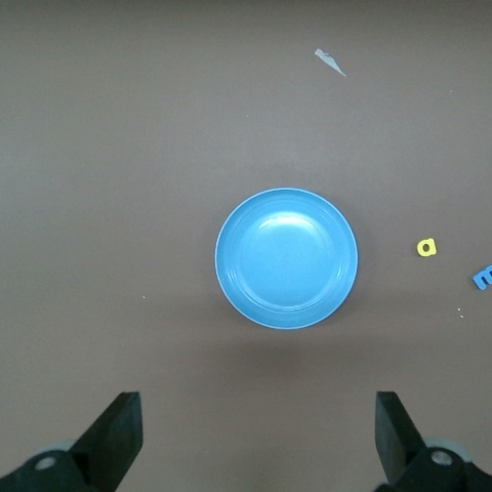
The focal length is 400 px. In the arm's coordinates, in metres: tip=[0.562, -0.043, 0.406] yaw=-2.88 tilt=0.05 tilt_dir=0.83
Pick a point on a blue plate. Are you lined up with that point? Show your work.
Blue plate: pixel (285, 246)
Going straight down, the gripper lands at: (290, 260)
Gap right in the picture ≈ -0.007 m
Gap up in the picture ≈ 0.021 m
Picture right, in the arm's axes = (cos(yaw), sin(yaw)) = (cos(-2.88), sin(-2.88)) = (-0.966, -0.259)
Picture up, in the arm's axes = (-sin(yaw), cos(yaw)) = (0.259, -0.966)
Move = gap right × picture right + gap up × picture up = -0.007 × (-0.966, -0.259) + 0.021 × (0.259, -0.966) = (0.012, -0.018) m
Goal = tip + move = (0.562, -0.043) + (0.012, -0.018) = (0.574, -0.061) m
Distance to move = √(0.012² + (-0.018)²) = 0.022 m
Lined up (within 0.02 m)? 0.022 ≥ 0.02, so no
